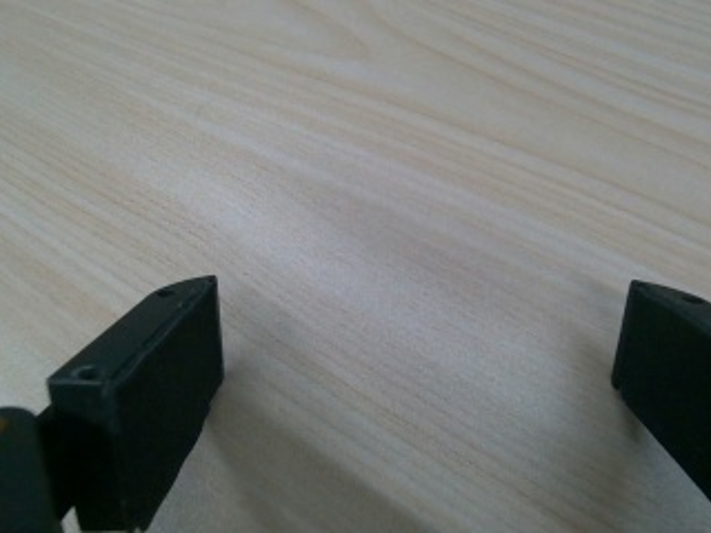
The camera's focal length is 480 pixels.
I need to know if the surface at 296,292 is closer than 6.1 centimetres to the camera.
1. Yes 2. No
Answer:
2. No
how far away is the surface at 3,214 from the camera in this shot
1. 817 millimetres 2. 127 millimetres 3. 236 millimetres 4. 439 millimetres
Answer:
2. 127 millimetres
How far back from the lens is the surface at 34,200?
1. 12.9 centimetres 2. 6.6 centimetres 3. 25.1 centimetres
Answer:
1. 12.9 centimetres
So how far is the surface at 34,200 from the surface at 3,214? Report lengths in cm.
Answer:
0.8 centimetres.
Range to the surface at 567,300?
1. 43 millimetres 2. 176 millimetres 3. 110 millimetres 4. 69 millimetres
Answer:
3. 110 millimetres
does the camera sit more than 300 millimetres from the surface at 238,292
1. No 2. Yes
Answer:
1. No
